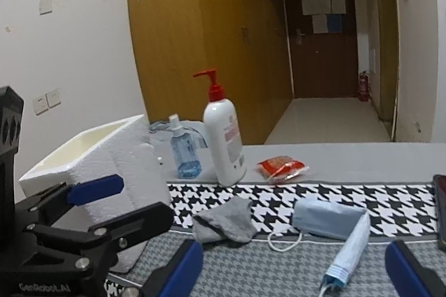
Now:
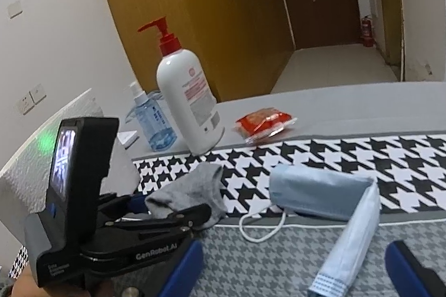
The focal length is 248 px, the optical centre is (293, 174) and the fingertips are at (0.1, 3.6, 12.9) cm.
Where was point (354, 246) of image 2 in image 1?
[355, 248]
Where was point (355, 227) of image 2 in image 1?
[355, 236]
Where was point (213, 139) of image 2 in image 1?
[238, 175]
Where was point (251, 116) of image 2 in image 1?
[271, 161]
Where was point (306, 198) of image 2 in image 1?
[319, 222]
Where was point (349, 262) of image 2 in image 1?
[351, 257]
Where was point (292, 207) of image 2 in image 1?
[308, 229]
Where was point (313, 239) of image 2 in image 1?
[322, 250]
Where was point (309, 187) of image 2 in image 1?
[323, 214]
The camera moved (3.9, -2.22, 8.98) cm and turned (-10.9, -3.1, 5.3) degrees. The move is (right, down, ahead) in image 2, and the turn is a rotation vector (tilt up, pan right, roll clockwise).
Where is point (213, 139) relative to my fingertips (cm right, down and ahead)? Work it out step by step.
Same point in image 1: (238, 175)
Lens distortion: too large to triangulate
Estimated depth ≈ 33.6 cm
Right of the camera ≈ -11.4 cm
Down from the camera ≈ -5.0 cm
Offset = (right, down, depth) - fingertips = (-11.4, -5.0, 33.6) - (0.1, 3.6, 12.9) = (-11.5, -8.6, 20.7) cm
Is that point where the fingertips would close? no
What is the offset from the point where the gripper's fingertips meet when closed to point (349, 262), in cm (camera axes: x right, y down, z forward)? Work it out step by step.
Same point in image 1: (351, 257)
Lens distortion: small
Without the rotation = (351, 257) rotated by (10.9, 3.1, -5.3) degrees = (368, 202)
Disparity in y = 202 - 262 = -60 px
Pixels from centre = 202 - 174 = 28 px
Depth = (focal length · move down - pixels from centre · move ahead) / disparity = (248 · (-2.22) - 28 · 8.98) / (-60) = (-550.56 - 251.44) / (-60) = -802 / (-60) = 13.4 cm
Right of the camera ≈ 3.2 cm
Down from the camera ≈ 5.1 cm
Offset = (right, down, depth) - fingertips = (3.2, 5.1, 13.4) - (0.1, 3.6, 12.9) = (3.1, 1.5, 0.5) cm
Is that point where the fingertips would close? maybe
